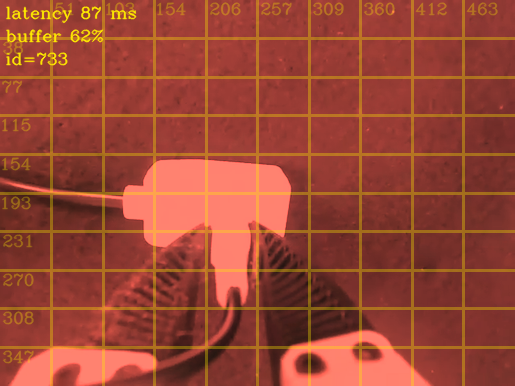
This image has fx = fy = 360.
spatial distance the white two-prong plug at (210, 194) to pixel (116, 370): 0.068 m
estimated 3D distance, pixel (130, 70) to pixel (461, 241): 0.134 m
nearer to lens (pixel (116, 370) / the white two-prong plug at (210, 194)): Pixel (116, 370)
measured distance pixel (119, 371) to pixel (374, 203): 0.098 m
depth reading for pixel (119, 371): 0.073 m
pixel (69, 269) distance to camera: 0.140 m
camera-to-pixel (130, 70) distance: 0.115 m
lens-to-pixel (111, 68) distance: 0.114 m
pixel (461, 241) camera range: 0.140 m
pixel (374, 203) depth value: 0.134 m
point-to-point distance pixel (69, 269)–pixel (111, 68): 0.077 m
